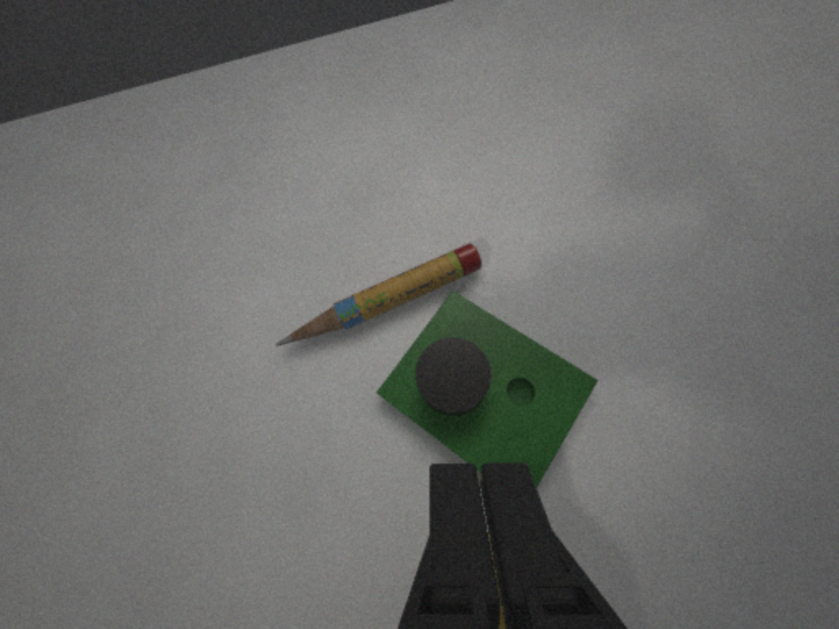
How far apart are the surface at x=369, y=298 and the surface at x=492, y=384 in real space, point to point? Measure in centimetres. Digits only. 7
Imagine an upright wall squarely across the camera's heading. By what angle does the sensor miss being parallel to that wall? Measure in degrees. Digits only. 69
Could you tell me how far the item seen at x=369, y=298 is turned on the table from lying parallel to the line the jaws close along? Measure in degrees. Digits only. 24
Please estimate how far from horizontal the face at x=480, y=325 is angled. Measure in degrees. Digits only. 0
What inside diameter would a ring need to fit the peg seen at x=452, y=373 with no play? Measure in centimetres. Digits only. 3
